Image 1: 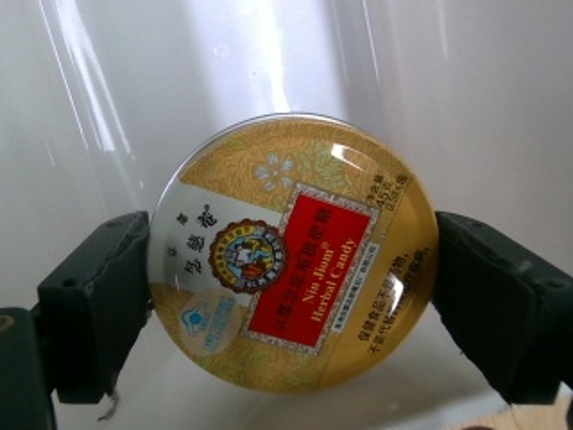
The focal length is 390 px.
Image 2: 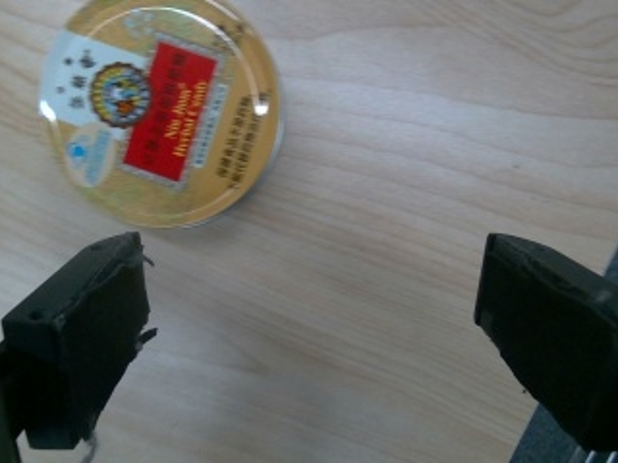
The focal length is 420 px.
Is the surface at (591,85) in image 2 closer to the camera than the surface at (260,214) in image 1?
No
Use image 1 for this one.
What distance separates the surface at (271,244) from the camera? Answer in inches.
Around 3.0 inches
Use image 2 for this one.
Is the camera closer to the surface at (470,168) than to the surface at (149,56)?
No
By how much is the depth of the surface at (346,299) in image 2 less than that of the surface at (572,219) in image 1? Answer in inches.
3.5 inches
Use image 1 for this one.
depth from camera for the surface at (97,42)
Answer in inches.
Around 6.7 inches
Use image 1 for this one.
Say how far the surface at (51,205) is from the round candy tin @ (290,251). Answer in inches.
Around 6.0 inches
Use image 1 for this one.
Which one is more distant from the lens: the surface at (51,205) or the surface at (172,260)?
The surface at (51,205)
